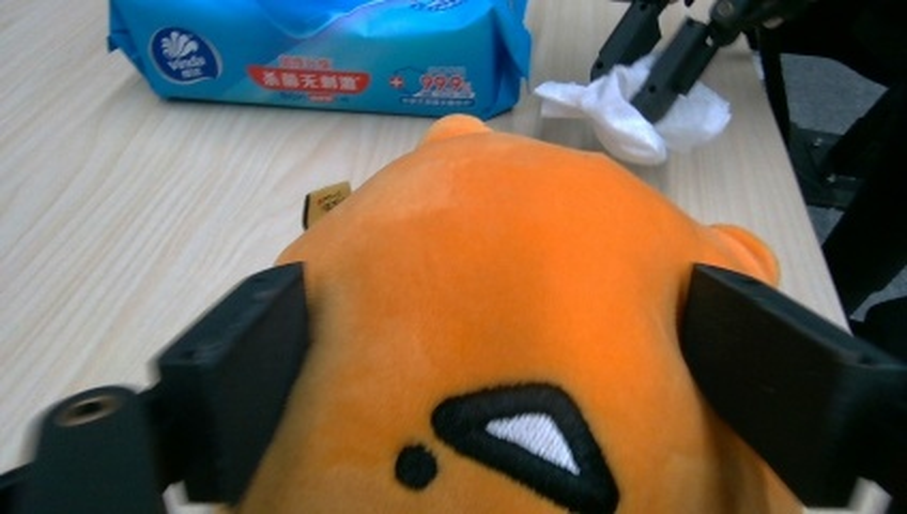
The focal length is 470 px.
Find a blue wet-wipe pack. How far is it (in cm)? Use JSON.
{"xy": [420, 58], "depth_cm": 22.2}
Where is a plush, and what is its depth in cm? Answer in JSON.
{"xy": [495, 395], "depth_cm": 7.6}
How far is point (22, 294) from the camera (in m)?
0.185
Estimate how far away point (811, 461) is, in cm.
6.5
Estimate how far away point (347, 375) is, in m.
0.080
